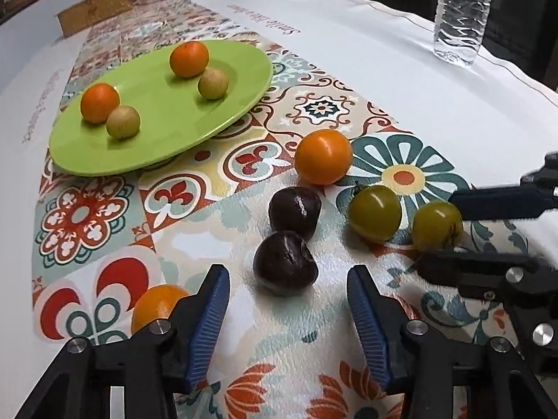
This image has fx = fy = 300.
Prompt: Given that the green plate located at (177,118) won't move, must the orange fruit located at (324,153) go left or right to reach it?
Response: left

Prompt: Is the orange fruit located at (324,153) less than 20 mm wide from edge to edge? Return a boolean.
Response: false

